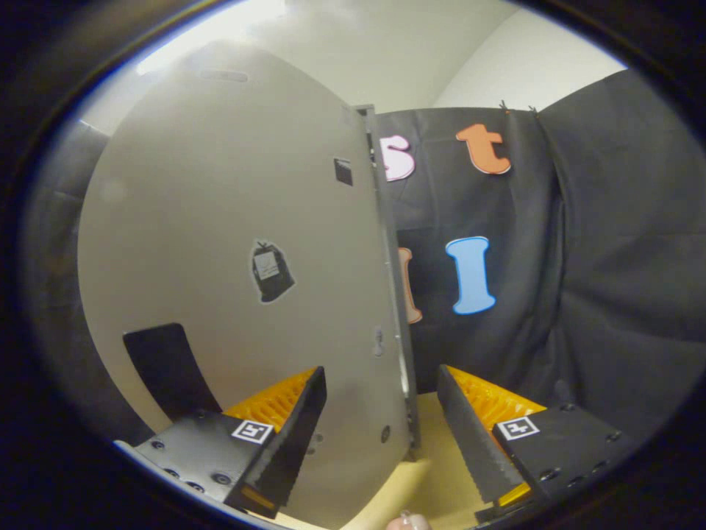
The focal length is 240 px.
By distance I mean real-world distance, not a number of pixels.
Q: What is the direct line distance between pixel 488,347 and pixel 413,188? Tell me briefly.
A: Best guess: 75.7 centimetres.
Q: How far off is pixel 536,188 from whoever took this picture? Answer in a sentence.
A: Pixel 536,188 sits about 65.3 centimetres away.
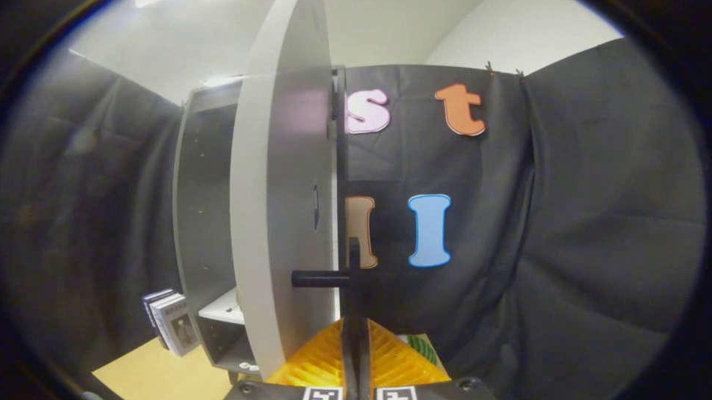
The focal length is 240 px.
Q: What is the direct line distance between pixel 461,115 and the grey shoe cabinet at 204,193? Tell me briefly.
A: Best guess: 91.0 centimetres.
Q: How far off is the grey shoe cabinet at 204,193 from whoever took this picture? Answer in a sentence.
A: The grey shoe cabinet at 204,193 sits about 53.1 centimetres away.
